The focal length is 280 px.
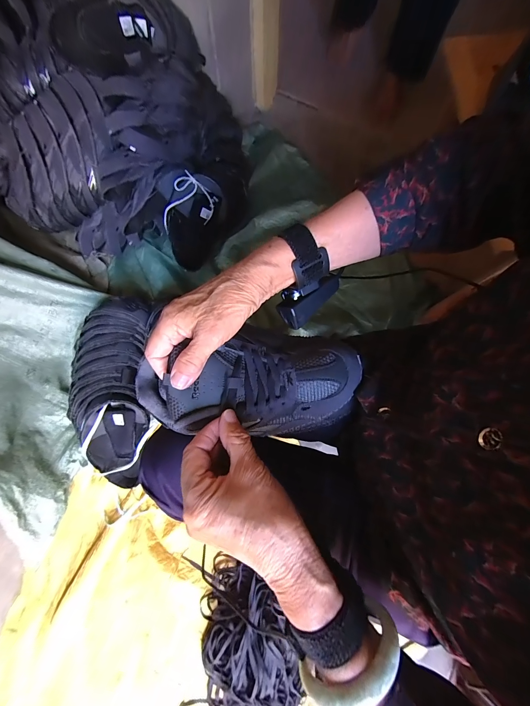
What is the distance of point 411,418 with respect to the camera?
24.8cm

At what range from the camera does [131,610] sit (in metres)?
0.679

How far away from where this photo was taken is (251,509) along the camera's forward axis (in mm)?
200

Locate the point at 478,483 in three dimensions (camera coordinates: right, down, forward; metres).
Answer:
(0.142, 0.088, 0.187)

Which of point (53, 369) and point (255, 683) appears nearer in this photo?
point (255, 683)

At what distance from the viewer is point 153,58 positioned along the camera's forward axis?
1.906 ft

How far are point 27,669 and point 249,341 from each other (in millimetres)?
1007

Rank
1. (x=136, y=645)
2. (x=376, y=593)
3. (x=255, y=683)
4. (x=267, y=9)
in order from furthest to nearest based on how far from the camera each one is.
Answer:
(x=267, y=9) → (x=136, y=645) → (x=255, y=683) → (x=376, y=593)

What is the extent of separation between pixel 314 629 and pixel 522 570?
126 millimetres

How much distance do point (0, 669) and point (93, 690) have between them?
0.218m

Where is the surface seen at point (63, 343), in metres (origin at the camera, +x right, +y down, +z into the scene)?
(-0.545, -0.027, 0.758)

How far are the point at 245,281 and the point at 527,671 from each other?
30.1 centimetres

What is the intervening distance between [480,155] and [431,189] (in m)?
0.035

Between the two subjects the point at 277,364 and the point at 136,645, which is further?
the point at 136,645

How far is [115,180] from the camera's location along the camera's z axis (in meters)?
0.613

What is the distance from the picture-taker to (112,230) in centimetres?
77.3

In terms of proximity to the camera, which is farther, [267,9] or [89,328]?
[267,9]

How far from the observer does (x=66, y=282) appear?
728mm

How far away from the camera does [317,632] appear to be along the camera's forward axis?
179 millimetres

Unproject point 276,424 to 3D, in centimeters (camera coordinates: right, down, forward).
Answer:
(1.3, 7.8, 30.4)

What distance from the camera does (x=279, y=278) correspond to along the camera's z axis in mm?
258

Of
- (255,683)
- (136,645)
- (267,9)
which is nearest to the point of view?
(255,683)

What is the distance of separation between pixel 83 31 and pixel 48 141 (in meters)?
0.218
